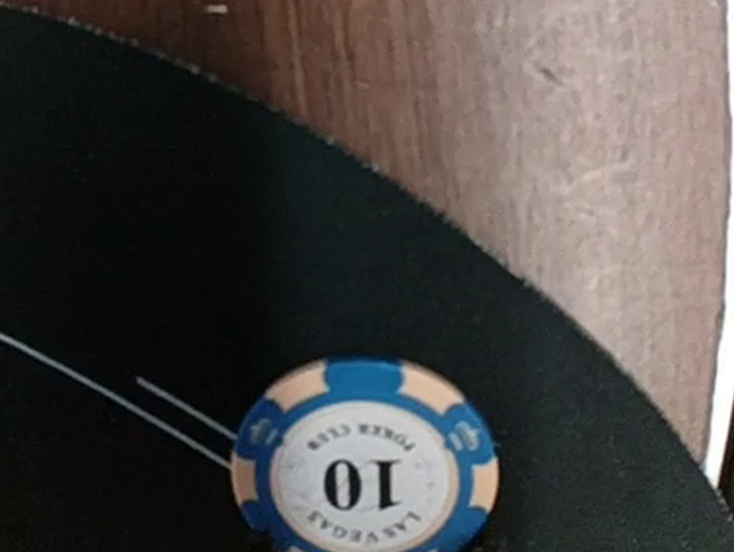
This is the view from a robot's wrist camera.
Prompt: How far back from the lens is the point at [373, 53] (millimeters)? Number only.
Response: 84

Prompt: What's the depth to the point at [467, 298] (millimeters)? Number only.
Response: 89

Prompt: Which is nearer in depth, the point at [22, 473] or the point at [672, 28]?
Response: point at [672, 28]

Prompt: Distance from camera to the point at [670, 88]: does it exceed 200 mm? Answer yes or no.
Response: no

